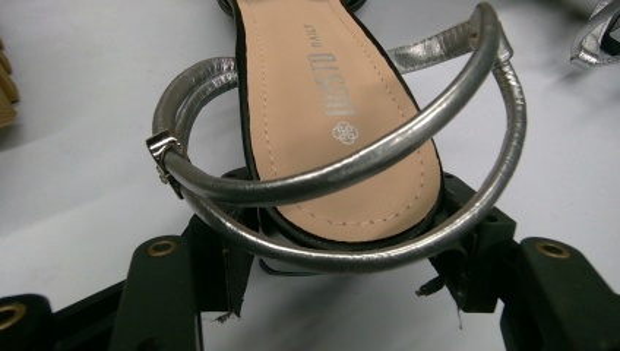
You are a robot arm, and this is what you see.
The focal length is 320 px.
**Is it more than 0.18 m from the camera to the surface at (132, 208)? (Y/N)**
N

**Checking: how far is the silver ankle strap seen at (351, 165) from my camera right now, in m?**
around 0.054 m

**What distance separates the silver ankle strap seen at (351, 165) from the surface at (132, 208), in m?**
around 0.105 m

